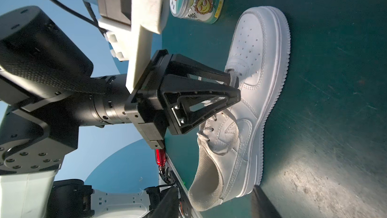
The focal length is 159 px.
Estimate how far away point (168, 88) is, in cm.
14.0
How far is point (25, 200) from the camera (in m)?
0.240
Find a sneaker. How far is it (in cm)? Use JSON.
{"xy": [253, 96], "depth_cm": 20.2}
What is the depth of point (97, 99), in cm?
16.1
